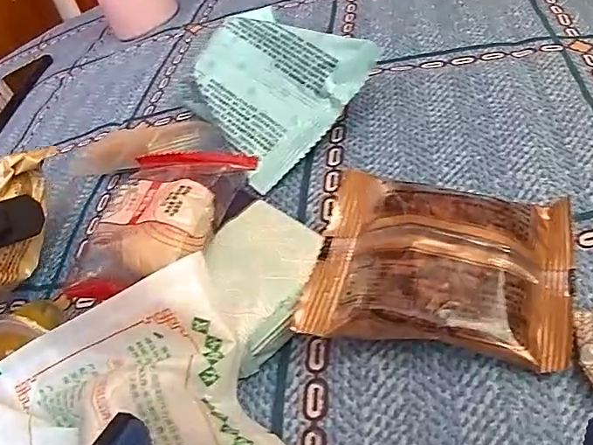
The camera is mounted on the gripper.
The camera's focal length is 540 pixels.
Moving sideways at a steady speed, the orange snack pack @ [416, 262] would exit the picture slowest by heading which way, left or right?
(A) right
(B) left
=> B
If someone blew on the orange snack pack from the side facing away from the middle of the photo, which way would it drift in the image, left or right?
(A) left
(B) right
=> A
